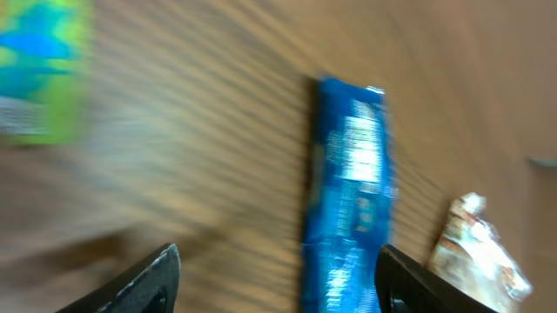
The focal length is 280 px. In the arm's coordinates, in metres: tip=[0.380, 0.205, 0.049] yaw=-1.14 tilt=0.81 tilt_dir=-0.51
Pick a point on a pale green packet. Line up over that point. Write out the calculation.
Pale green packet: pixel (45, 25)
Going straight down, the gripper lands at: (201, 227)
Offset right in the image ~ -0.060 m
Offset up in the image ~ 0.073 m
Image right, in the arm's axes = (cos(yaw), sin(yaw)) = (cos(-1.14), sin(-1.14)) = (0.418, -0.909)
Image up, in the arm's axes = (-sin(yaw), cos(yaw)) = (0.909, 0.418)
Move = offset right * image right + offset up * image up = -0.060 * (0.418, -0.909) + 0.073 * (0.909, 0.418) = (0.041, 0.085) m
Goal = tip + move = (0.380, 0.205) + (0.041, 0.085) = (0.421, 0.290) m
Length of the move = sqrt(0.041**2 + 0.085**2) = 0.094 m
Lined up before the move (within 0.02 m)? 0.094 >= 0.02, so no
